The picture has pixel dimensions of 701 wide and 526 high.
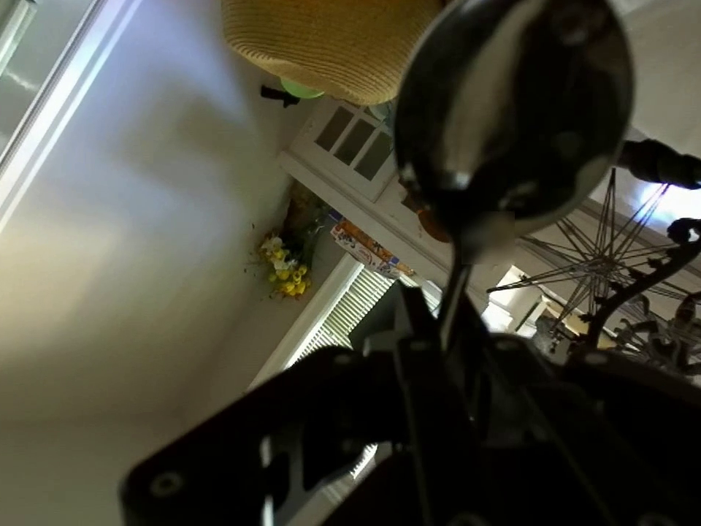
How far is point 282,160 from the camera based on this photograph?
2269 mm

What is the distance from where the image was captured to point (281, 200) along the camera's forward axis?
7.988 ft

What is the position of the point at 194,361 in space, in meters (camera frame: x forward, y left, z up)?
(2.688, 0.792, -0.498)

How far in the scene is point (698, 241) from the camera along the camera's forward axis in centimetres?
45.2

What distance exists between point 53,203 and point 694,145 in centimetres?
178.4

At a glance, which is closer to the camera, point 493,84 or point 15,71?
point 493,84

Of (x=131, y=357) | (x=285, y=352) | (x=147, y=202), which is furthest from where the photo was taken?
(x=285, y=352)

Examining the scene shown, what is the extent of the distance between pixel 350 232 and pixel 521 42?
2161 mm

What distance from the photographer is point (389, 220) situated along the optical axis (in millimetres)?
2026

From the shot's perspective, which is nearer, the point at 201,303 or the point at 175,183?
the point at 175,183

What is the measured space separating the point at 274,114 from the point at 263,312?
1.046 meters

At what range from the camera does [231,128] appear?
1.995m

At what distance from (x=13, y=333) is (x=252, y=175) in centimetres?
105.7

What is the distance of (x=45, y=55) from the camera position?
1495 millimetres

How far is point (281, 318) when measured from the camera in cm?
266.7

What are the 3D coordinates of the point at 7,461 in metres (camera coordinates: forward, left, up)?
(1.953, 1.278, -0.740)

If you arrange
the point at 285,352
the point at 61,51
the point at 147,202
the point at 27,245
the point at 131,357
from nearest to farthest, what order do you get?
the point at 61,51 → the point at 27,245 → the point at 147,202 → the point at 131,357 → the point at 285,352

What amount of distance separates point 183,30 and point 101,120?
1.241 ft

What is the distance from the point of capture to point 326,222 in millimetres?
2496

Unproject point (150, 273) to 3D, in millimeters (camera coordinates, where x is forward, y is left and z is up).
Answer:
(2140, 812, -43)

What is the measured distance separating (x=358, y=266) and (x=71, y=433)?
1442mm

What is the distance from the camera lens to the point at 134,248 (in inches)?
78.98

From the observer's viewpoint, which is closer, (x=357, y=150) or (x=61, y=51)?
(x=61, y=51)
